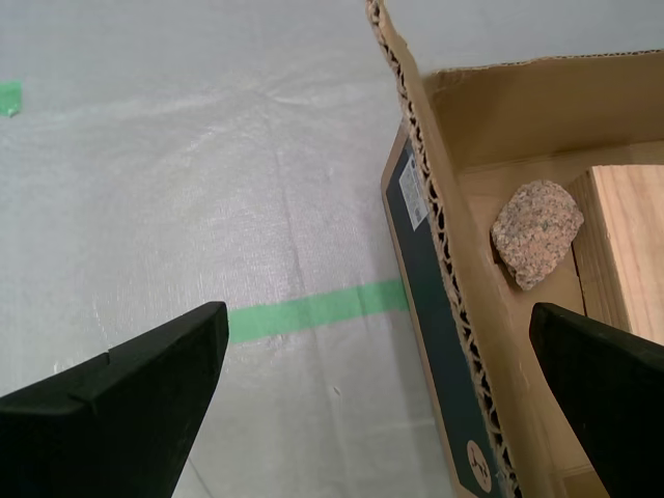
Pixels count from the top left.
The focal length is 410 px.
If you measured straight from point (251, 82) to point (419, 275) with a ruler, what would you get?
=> Measured point to point, point (251, 82) and point (419, 275) are 190 mm apart.
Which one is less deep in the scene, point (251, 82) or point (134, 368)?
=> Between point (134, 368) and point (251, 82), the nearer to the camera turns out to be point (134, 368).
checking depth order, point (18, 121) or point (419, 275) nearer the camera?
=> Comparing point (18, 121) with point (419, 275), the nearer to the camera is point (419, 275).
